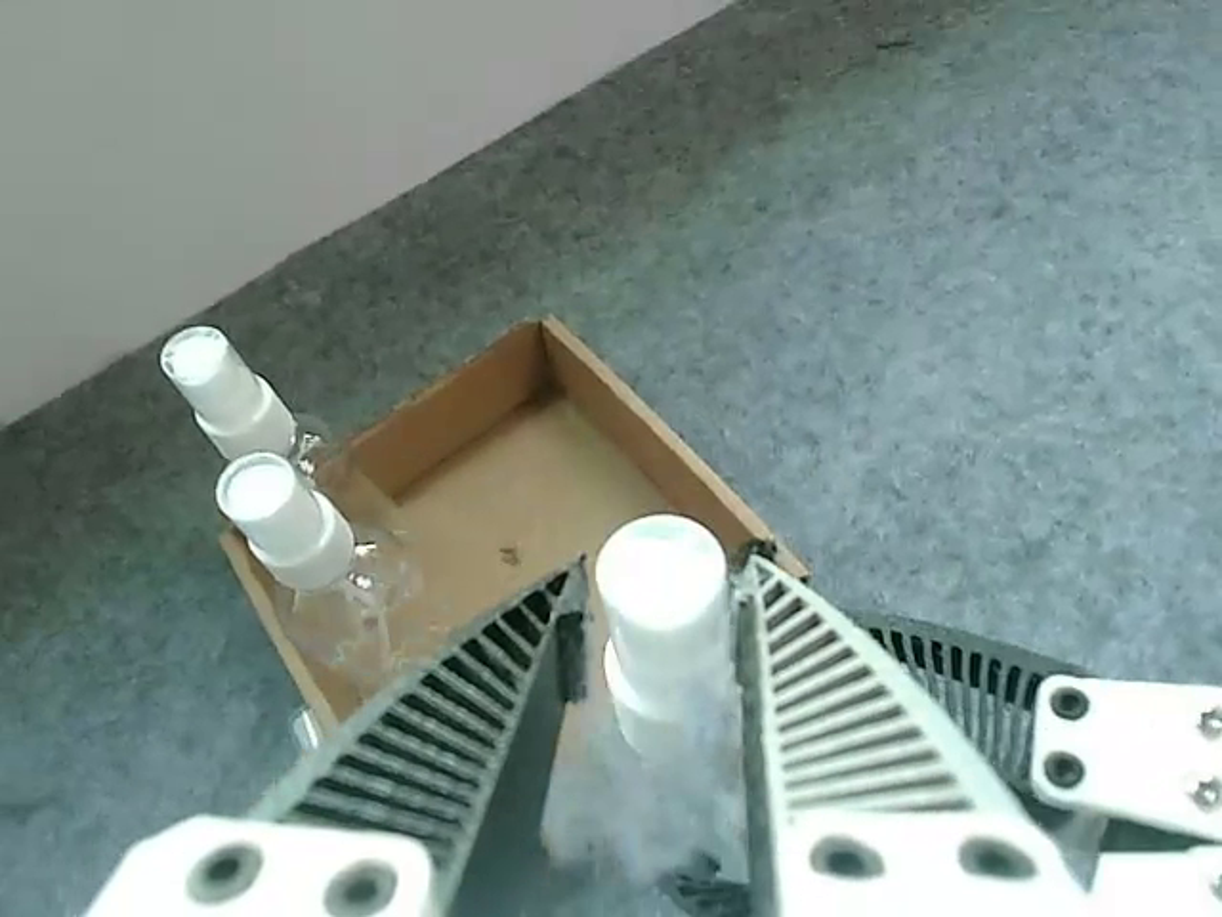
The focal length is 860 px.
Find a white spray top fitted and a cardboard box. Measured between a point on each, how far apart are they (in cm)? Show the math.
White spray top fitted: pixel (239, 409), depth ≈ 23.5 cm
Cardboard box: pixel (516, 463), depth ≈ 36.2 cm
Difference across the image ≈ 6.3 cm
Depth difference = 36.2 - 23.5 = 12.7 cm
Total distance = √(difference across the image² + depth difference²) = √(6.3² + 12.7²) = 14.2 cm
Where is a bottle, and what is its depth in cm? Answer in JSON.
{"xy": [346, 574], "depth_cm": 23.3}
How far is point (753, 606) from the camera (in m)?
0.111
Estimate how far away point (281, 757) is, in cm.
31.5
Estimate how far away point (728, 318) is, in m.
0.388
